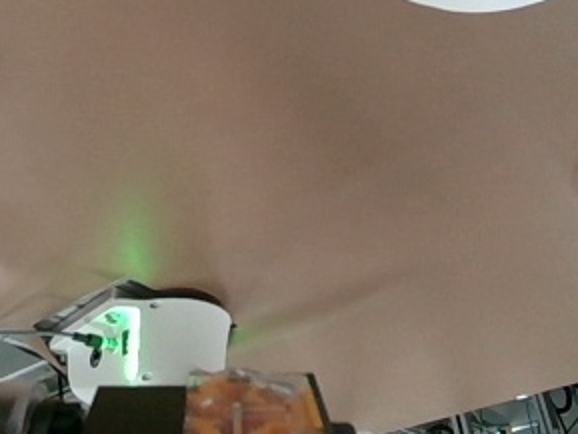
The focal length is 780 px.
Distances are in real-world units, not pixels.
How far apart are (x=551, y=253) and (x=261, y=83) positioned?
0.448 m

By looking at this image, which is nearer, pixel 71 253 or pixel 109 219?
pixel 109 219

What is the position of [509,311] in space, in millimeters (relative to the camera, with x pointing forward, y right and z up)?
(998, 267, -115)

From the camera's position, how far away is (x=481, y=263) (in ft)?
2.848

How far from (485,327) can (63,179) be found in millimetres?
620

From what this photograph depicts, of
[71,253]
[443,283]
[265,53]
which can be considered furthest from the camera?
[443,283]

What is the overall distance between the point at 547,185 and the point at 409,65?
0.800 feet

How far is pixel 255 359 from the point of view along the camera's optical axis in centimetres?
104.8

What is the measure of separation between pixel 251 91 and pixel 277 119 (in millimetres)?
41

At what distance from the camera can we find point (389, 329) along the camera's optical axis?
1.007 metres

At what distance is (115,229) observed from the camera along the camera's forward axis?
714 millimetres

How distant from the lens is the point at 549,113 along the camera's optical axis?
2.109ft

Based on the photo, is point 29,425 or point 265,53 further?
point 265,53

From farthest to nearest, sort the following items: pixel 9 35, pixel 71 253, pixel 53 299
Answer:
pixel 53 299, pixel 71 253, pixel 9 35

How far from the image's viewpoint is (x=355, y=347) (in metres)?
1.050

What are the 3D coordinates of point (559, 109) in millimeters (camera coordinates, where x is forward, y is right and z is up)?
(639, 211, 86)

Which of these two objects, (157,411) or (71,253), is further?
(71,253)

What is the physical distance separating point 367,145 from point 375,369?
55.8 cm

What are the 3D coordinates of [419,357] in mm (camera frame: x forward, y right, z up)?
(1109, 176, -192)

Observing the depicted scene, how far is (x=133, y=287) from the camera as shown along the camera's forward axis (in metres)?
0.822

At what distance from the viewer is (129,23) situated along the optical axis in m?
0.491

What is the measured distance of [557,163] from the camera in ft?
2.327

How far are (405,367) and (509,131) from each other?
1.830 feet
